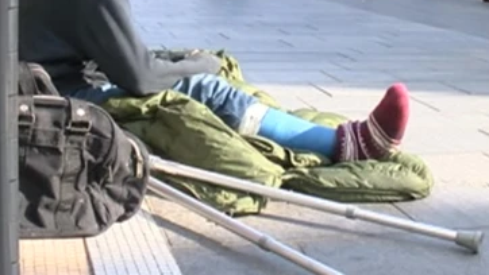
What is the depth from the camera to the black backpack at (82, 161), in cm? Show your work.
Edges: (36, 64), (36, 238)
Physical size parallel to the image plane ≈ 39.0 cm
Apparent size = 238 - 64 = 174 px
Focal length ≈ 950 px
Depth = focal length · physical size / apparent size = 950 · 39.0 / 174 = 212.9 cm
